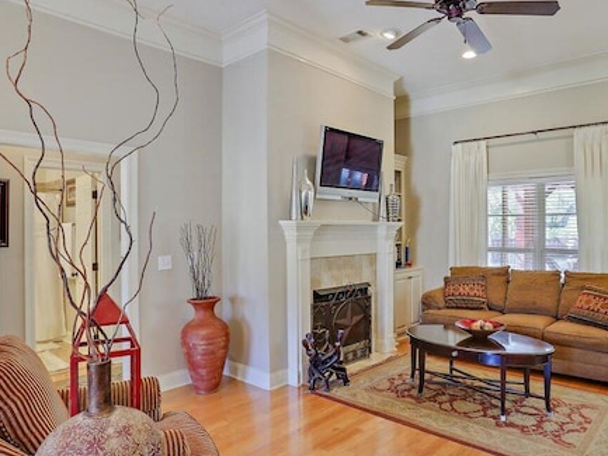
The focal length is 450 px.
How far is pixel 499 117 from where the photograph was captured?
5459 mm

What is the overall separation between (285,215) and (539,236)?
311 centimetres

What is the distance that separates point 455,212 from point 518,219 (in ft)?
2.56

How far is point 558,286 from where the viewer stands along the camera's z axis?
4546mm

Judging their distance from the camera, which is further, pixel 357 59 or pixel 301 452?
pixel 357 59

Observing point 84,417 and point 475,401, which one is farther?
point 475,401

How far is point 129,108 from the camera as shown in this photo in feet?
13.1

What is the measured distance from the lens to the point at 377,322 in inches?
202

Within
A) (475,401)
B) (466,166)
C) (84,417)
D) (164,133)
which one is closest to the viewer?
(84,417)

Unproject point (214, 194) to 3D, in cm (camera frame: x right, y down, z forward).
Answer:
(-87, -33, 453)

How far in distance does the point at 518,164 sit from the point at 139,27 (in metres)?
4.32

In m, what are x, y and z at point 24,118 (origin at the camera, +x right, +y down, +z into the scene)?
(-1.99, -0.79, 3.44)

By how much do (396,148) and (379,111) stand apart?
137 centimetres

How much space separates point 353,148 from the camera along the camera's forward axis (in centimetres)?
471

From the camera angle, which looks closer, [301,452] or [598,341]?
[301,452]

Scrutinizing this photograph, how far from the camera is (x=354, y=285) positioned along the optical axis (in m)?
4.86

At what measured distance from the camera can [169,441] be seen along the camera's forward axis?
191 cm

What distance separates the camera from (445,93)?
5903mm

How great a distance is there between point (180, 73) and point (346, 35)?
161 cm

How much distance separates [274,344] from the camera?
4.17m

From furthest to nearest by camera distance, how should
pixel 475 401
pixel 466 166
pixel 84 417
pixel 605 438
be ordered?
pixel 466 166 → pixel 475 401 → pixel 605 438 → pixel 84 417

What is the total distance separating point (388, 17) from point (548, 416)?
3.55 metres

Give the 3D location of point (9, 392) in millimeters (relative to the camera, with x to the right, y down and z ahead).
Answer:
(-963, 542, 1563)
